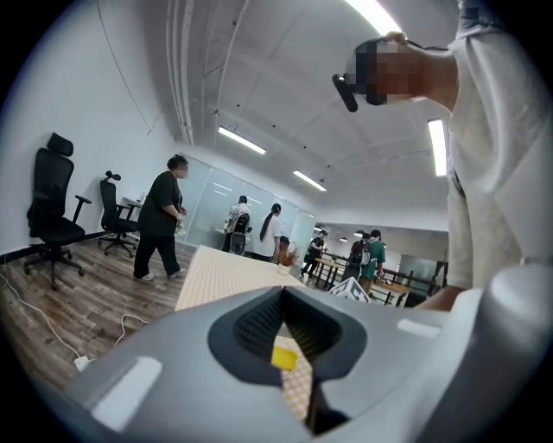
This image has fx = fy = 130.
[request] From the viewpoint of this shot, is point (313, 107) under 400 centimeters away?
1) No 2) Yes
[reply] 2
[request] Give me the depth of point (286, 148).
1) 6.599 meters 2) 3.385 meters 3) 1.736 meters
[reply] 2
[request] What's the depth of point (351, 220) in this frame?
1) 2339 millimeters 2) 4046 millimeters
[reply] 2
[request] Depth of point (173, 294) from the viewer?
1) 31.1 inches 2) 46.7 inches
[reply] 2
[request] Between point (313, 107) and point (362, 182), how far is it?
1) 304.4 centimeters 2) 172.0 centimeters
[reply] 1
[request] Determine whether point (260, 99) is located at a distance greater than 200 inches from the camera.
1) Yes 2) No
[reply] 2
